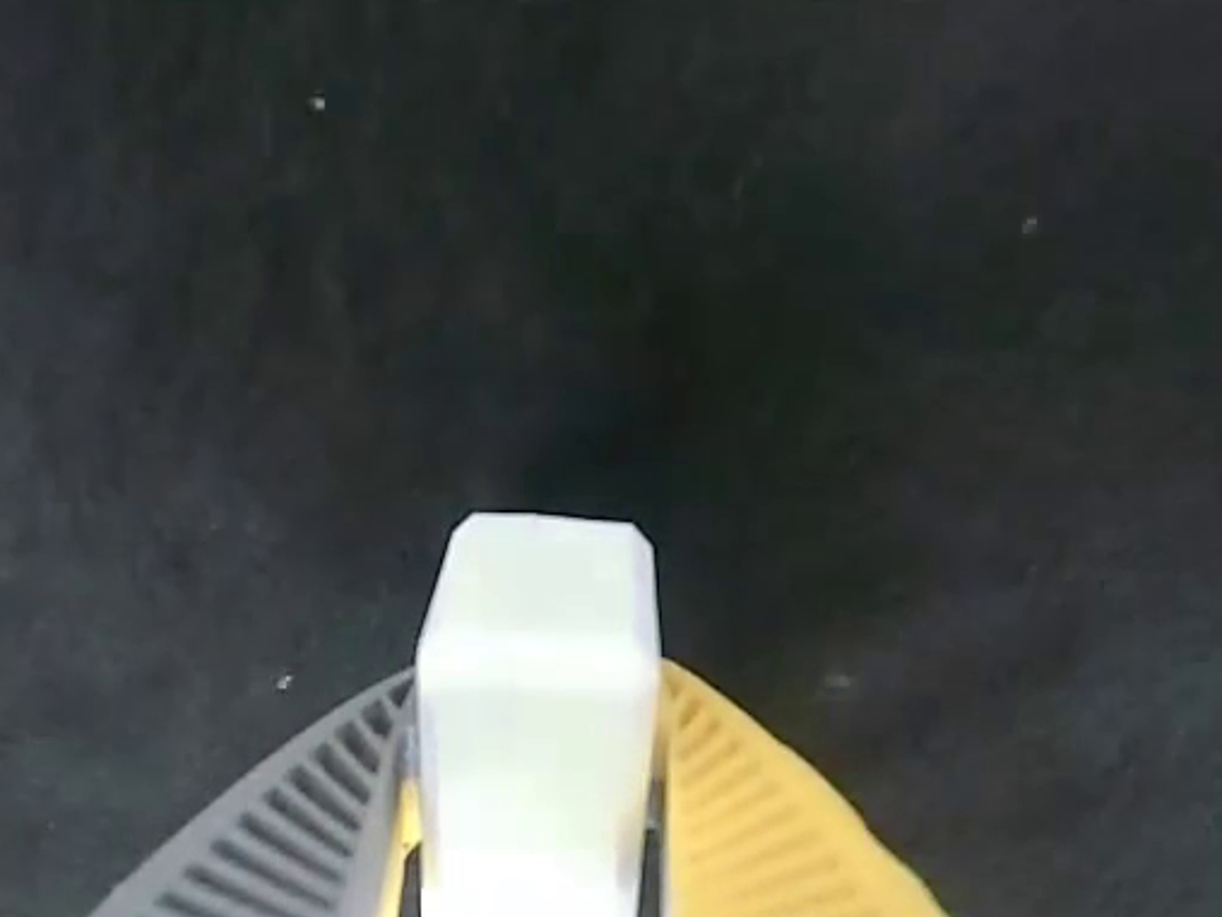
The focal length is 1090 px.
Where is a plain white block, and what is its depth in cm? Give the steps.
Position in the image: (540, 805)
Endpoints: (416, 769), (651, 785)
Size in the image = √((651 - 416)² + (785 - 769)²) = 236 px
Real size ≈ 2.3 cm
Distance = focal length · real size / size in the image = 1090 · 2.3 / 236 = 10.6 cm
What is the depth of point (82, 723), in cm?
14.4
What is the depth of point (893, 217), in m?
0.116
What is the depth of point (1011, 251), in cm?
11.7
